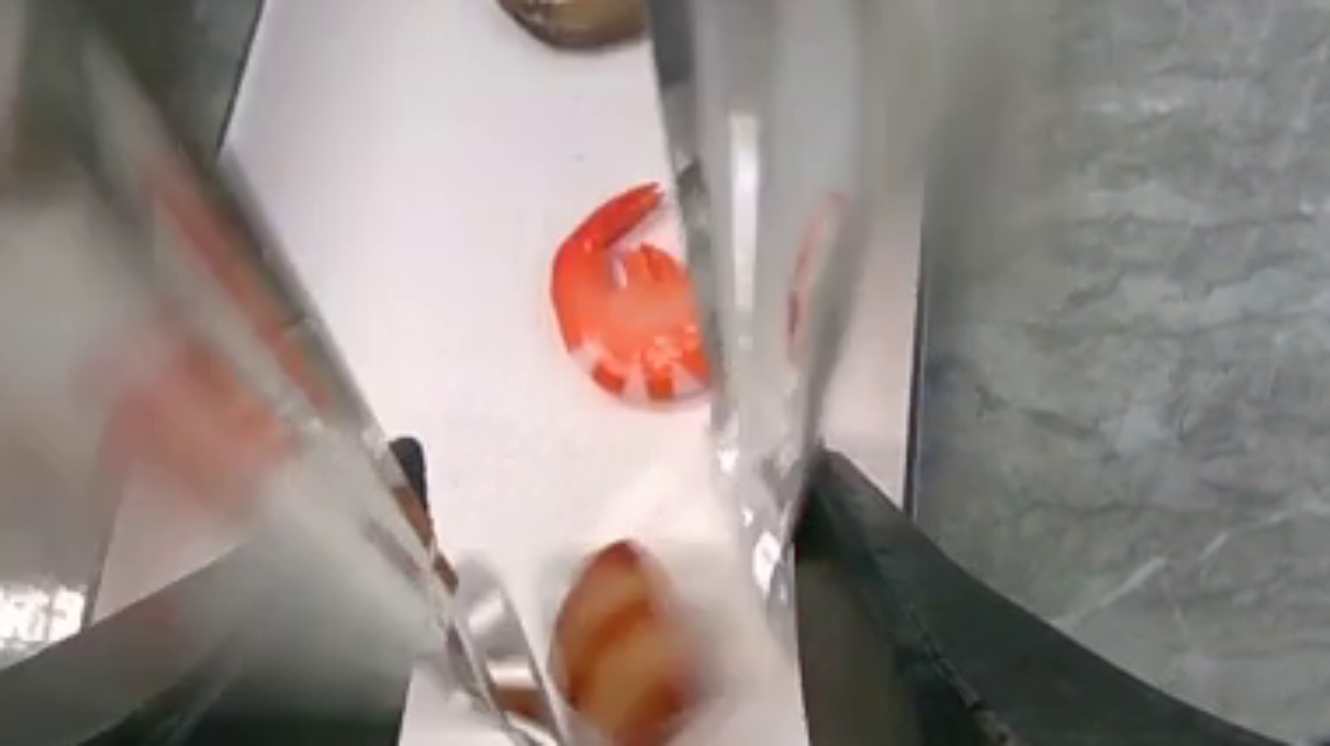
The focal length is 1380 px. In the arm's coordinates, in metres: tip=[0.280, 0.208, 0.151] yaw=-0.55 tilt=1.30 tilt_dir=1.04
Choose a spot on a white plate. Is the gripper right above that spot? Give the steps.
White plate: at (421, 152)
Where the gripper would land: (677, 679)
Error right in the picture: about -0.059 m
Error up in the picture: about 0.121 m
Picture right, in the arm's axes = (cos(yaw), sin(yaw)) = (cos(-0.55), sin(-0.55)) = (0.853, -0.523)
Picture up, in the arm's axes = (-sin(yaw), cos(yaw)) = (0.523, 0.853)
Move = error right * picture right + error up * picture up = -0.059 * (0.853, -0.523) + 0.121 * (0.523, 0.853) = (0.013, 0.134) m
Goal = tip + move = (0.280, 0.208) + (0.013, 0.134) = (0.293, 0.342) m
Distance to move = sqrt(0.013^2 + 0.134^2) = 0.135 m
Lined up (within 0.02 m)? 0.135 >= 0.02, so no
